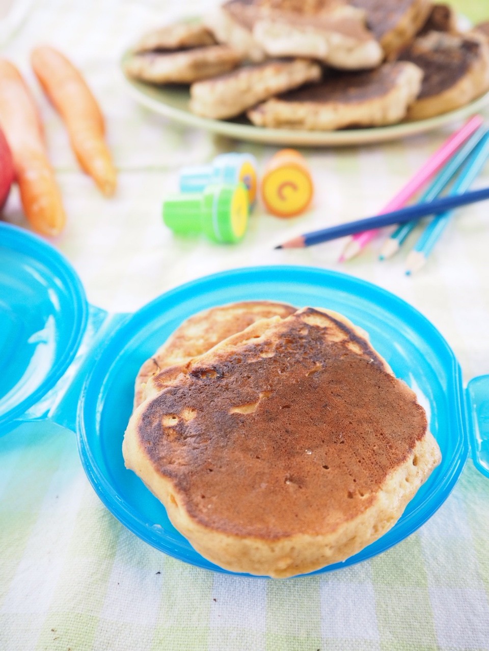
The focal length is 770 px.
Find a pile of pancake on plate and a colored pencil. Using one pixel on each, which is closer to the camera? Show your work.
Pile of pancake on plate: pixel (276, 436), depth ≈ 23.1 cm
Colored pencil: pixel (416, 183), depth ≈ 36.2 cm
Depths: 23.1 < 36.2
Answer: pile of pancake on plate
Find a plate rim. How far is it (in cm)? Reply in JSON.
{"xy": [200, 561], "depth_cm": 22.0}
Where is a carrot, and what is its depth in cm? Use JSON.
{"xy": [76, 113], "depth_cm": 42.0}
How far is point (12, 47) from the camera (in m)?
0.513
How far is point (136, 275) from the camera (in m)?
0.335
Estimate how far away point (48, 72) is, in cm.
45.1
